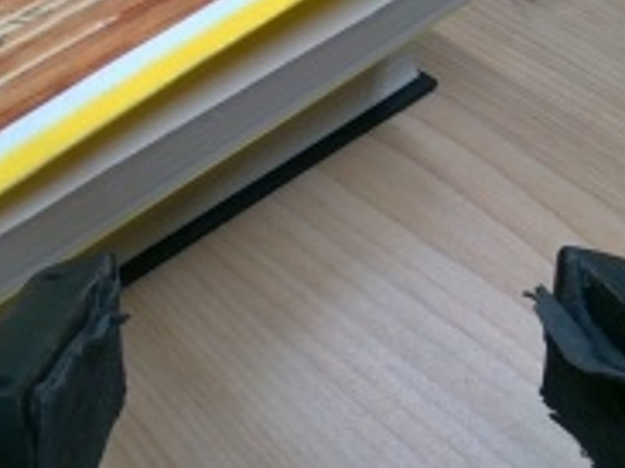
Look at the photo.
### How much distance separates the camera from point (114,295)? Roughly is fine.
4 inches.

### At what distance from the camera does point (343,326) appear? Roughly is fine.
6 inches.

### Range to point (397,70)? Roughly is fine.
8 inches.

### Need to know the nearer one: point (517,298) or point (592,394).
Point (592,394).

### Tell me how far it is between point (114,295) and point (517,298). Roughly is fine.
4 inches.

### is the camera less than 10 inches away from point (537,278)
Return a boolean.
True

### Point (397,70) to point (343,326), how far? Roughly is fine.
3 inches.

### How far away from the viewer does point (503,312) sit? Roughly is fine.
7 inches.

